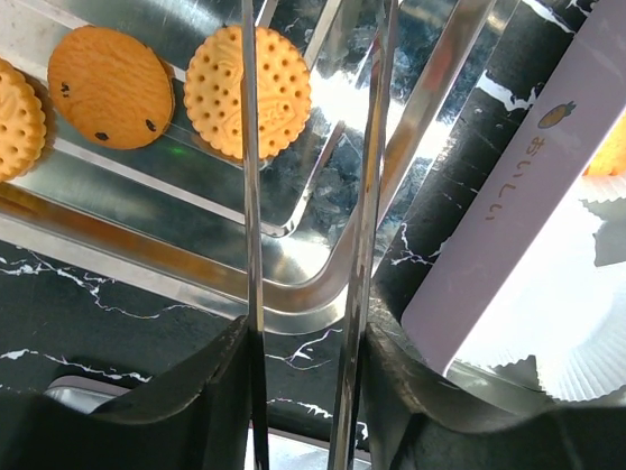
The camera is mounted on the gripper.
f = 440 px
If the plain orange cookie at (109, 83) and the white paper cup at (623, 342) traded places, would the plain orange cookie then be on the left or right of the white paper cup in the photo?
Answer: right
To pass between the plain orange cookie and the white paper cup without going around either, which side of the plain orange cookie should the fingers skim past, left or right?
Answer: right
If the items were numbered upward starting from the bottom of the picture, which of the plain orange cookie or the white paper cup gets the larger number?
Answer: the plain orange cookie
